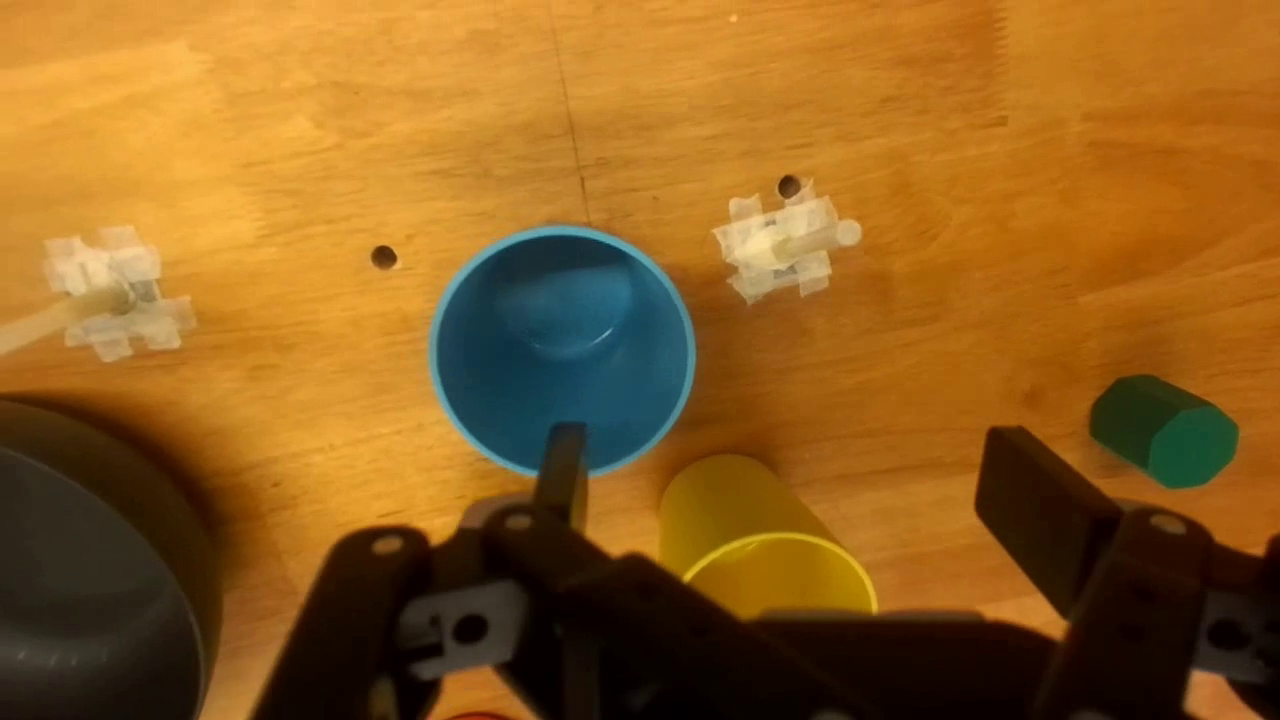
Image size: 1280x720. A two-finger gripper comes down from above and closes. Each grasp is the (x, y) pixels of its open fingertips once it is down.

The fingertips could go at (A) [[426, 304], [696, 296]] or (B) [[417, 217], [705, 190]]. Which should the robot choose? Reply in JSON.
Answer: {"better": "A", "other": "slips"}

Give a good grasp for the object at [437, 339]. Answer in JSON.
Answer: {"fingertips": [[425, 328], [698, 326]]}

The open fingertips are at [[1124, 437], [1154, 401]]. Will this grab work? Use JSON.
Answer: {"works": false, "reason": "too_narrow"}

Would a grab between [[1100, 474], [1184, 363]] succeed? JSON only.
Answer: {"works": true}

